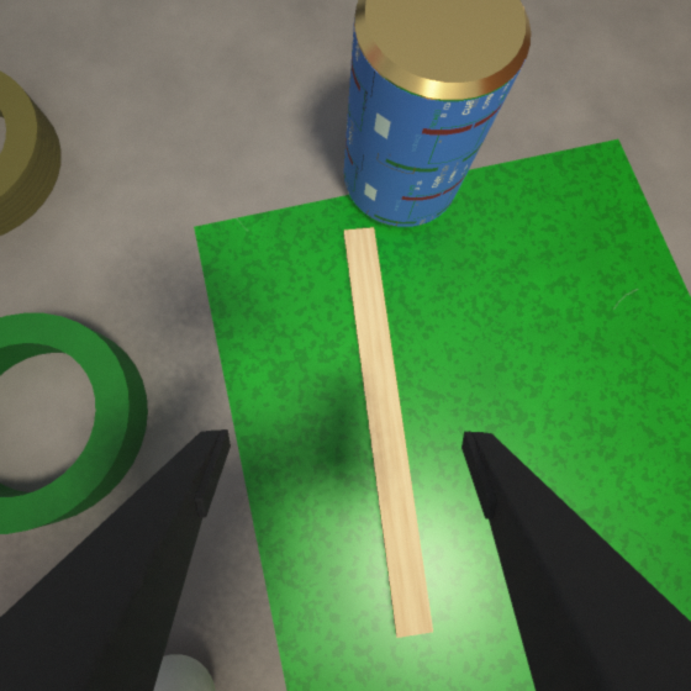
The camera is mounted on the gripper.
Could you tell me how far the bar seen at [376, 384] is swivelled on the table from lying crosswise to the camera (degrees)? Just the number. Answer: 83
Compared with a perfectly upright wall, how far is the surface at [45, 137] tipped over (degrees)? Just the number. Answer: 0
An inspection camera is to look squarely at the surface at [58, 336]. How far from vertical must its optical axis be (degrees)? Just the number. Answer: 0
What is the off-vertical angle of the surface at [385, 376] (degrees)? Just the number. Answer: 90
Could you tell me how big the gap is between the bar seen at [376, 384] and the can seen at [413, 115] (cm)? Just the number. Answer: 0.5
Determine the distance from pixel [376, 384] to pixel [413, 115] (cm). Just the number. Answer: 13.6
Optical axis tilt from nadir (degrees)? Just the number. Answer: 14
